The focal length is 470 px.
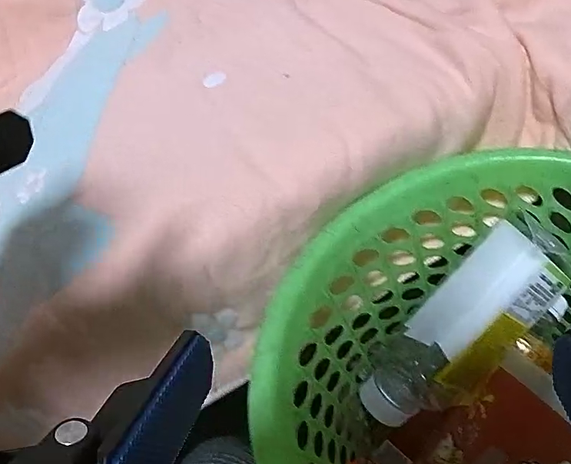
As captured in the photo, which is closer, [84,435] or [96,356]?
[84,435]

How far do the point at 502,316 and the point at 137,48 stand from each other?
41.9 centimetres

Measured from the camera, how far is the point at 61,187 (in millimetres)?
317

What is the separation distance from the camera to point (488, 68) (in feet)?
0.835

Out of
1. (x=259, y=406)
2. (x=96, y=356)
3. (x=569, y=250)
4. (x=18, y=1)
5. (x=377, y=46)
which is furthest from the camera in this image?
(x=18, y=1)

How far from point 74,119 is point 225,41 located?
0.151 metres

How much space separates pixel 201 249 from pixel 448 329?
0.516ft

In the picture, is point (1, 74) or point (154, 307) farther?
point (1, 74)

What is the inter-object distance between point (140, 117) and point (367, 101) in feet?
0.584

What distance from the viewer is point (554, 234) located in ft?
0.899

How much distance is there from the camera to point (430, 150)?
10.33 inches

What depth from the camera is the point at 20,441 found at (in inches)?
9.38

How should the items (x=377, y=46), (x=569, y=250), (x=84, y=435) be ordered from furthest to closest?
1. (x=377, y=46)
2. (x=569, y=250)
3. (x=84, y=435)

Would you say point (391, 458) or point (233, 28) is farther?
point (233, 28)

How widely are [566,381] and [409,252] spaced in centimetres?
20.4

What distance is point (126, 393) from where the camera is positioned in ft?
0.290

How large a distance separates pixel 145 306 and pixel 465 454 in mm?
184

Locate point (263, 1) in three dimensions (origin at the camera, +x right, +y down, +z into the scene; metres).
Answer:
(-0.029, -0.225, 0.427)

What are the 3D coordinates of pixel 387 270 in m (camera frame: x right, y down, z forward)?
(0.063, 0.025, 0.290)

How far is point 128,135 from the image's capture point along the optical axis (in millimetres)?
331

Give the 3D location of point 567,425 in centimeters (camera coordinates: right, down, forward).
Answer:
(13.3, 9.9, 18.8)

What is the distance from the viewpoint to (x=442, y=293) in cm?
28.8

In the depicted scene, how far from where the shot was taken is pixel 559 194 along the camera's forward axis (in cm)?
25.5
